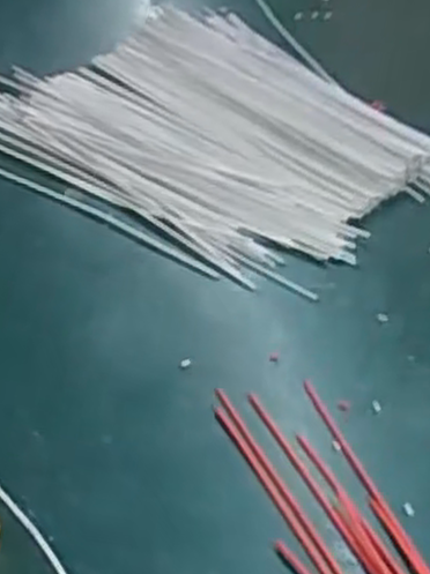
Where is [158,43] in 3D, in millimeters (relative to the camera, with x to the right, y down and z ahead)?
(-25, -104, 406)

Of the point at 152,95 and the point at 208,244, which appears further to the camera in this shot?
the point at 152,95

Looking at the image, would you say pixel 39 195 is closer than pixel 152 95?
Yes

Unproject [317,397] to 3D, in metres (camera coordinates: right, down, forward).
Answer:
(0.029, 0.032, 0.261)

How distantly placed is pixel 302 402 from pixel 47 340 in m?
0.083

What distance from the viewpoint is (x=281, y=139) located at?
34.8 centimetres

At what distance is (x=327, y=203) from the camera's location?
1.045 ft

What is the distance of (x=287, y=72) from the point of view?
377 millimetres

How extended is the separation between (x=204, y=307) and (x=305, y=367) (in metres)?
0.040

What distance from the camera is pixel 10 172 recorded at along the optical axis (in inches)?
13.55

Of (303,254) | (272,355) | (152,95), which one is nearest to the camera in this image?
(272,355)

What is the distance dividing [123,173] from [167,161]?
1.7 cm

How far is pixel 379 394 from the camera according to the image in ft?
0.858

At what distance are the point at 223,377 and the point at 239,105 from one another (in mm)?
137

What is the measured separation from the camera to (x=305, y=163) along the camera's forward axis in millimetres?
333

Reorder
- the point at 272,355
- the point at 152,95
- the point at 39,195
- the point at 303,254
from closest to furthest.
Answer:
the point at 272,355 → the point at 303,254 → the point at 39,195 → the point at 152,95

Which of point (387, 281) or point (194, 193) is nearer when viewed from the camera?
point (387, 281)

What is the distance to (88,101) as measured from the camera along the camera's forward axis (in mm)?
373

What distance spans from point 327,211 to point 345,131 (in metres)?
0.041

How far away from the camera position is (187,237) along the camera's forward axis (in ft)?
1.040

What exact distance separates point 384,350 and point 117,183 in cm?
12.3

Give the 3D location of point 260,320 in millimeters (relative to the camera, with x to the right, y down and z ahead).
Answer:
(14, 11, 283)

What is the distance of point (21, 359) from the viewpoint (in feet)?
0.914
